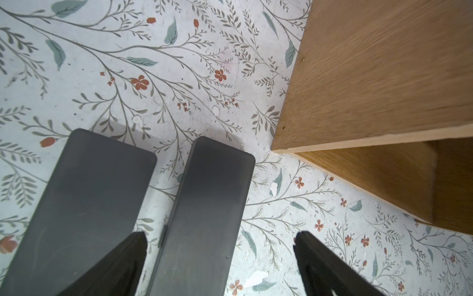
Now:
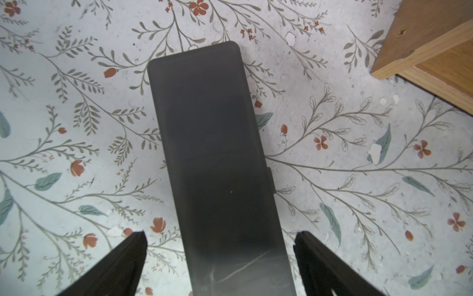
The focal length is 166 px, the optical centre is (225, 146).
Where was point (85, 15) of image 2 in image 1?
[13, 84]
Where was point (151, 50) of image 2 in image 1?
[94, 120]
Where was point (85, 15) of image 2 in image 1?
[14, 84]
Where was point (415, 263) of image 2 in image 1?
hidden
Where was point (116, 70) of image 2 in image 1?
[55, 139]
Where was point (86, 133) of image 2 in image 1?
[19, 204]
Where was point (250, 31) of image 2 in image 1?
[185, 104]
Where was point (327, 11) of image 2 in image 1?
[239, 91]
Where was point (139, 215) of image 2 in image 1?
hidden
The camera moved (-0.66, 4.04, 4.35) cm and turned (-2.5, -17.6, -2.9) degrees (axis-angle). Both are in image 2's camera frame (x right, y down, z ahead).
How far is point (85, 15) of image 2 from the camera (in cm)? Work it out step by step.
Match in image 1: (14, 84)
Lens distortion: small, but non-square pixels can throw off triangulation
Depth by eye ~ 14.2 cm
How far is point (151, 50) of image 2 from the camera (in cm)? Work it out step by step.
Match in image 1: (94, 120)
Lens distortion: small, but non-square pixels can throw off triangulation
Depth by eye ~ 14.1 cm
